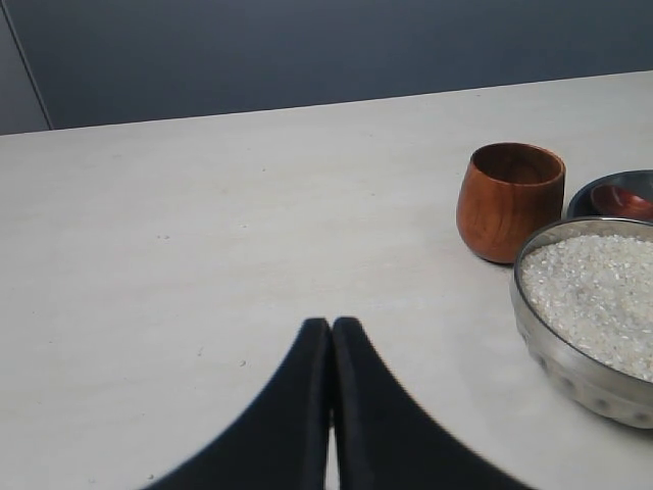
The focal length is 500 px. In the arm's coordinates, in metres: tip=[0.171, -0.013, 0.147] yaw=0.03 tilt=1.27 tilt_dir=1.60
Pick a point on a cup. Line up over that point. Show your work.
Cup: pixel (509, 200)
Going straight down, the gripper lands: below the image
Offset right in the image ≈ 0.127 m
Offset up in the image ≈ 0.213 m
Image right, in the arm's axes = (cos(yaw), sin(yaw)) = (cos(0.03), sin(0.03)) = (1.000, 0.030)
Image up, in the arm's axes = (-sin(yaw), cos(yaw)) = (-0.030, 1.000)
Move = offset right × image right + offset up × image up = 0.127 × (1.000, 0.030) + 0.213 × (-0.030, 1.000) = (0.121, 0.217) m
Target = tip + move = (0.171, -0.013) + (0.121, 0.217) = (0.292, 0.204) m
Distance to move = √(0.121² + 0.217²) = 0.248 m
Already lined up (within 0.02 m)? 0.248 ≥ 0.02, so no
